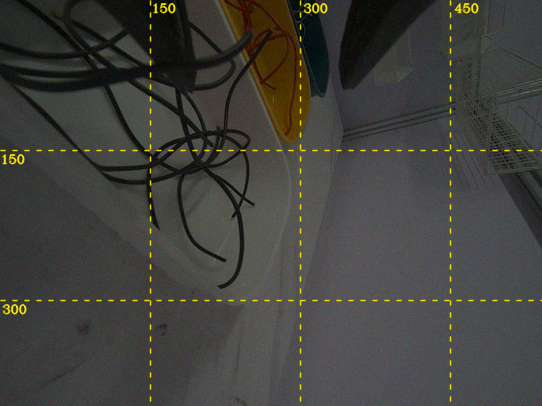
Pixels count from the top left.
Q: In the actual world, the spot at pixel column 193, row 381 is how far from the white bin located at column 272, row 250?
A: 5.1 inches
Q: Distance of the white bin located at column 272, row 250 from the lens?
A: 8.6 inches
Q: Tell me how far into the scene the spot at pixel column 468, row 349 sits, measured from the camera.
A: 11.3 inches
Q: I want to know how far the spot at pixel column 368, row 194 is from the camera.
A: 23.7 inches
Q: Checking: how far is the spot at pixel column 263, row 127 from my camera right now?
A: 9.4 inches
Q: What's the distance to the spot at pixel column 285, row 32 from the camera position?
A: 12.5 inches
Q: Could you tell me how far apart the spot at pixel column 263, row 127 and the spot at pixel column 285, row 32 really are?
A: 6.6 inches
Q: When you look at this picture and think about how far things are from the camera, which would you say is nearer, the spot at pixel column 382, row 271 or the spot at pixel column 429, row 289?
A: the spot at pixel column 429, row 289
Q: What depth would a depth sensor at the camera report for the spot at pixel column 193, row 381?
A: 7.9 inches
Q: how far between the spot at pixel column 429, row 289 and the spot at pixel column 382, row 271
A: 2.9 inches
